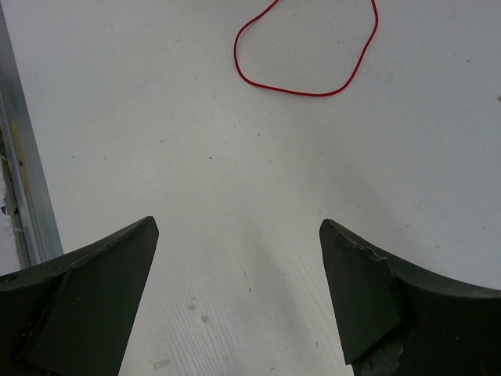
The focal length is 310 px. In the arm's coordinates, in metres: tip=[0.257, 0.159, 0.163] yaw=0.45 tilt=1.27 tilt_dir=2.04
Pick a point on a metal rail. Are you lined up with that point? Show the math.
Metal rail: at (23, 180)
Spot straight below the gripper: (252, 269)
Error right in the picture ≈ -0.258 m
Error up in the picture ≈ 0.097 m
Picture right, in the arm's axes = (cos(yaw), sin(yaw)) = (cos(0.45), sin(0.45)) = (0.900, 0.435)
Picture up, in the arm's axes = (-sin(yaw), cos(yaw)) = (-0.435, 0.900)
Move = error right × picture right + error up × picture up = -0.258 × (0.900, 0.435) + 0.097 × (-0.435, 0.900) = (-0.274, -0.025) m
Target = tip + move = (0.257, 0.159) + (-0.274, -0.025) = (-0.017, 0.134) m
Length of the move = √((-0.274)² + (-0.025)²) = 0.275 m
Lined up (within 0.02 m)? 0.275 ≥ 0.02, so no
